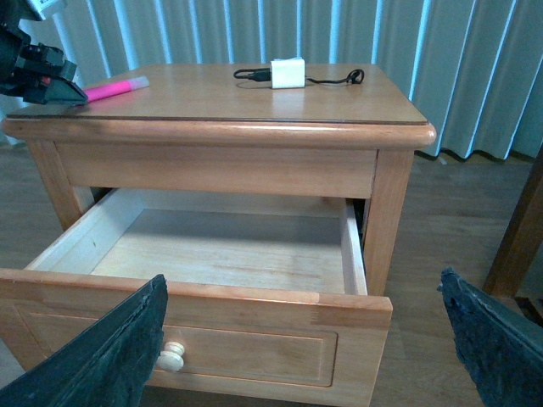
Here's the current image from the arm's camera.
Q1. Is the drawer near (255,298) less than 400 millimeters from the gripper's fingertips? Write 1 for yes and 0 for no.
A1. 1

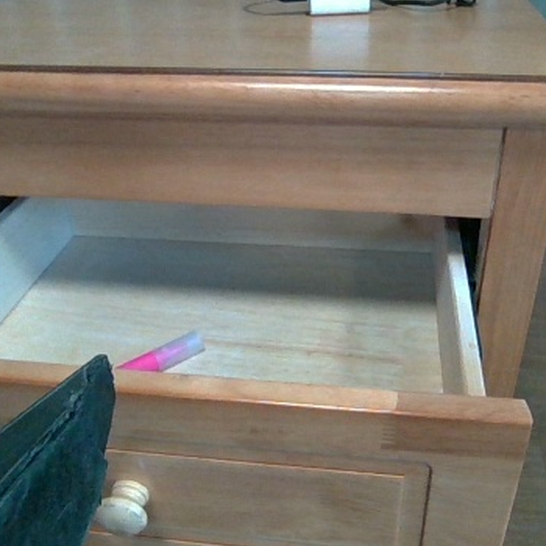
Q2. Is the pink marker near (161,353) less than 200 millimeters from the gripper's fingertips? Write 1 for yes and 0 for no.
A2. 0

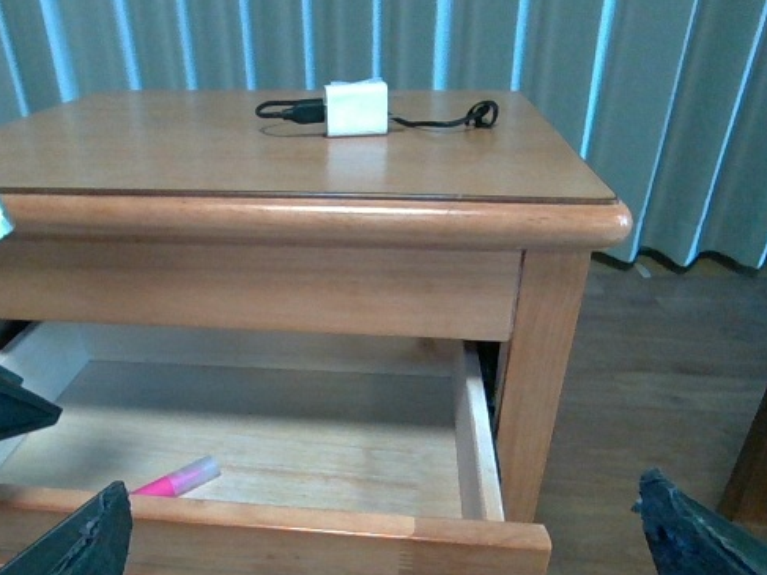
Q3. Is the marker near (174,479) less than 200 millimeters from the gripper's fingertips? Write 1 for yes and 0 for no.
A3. 0

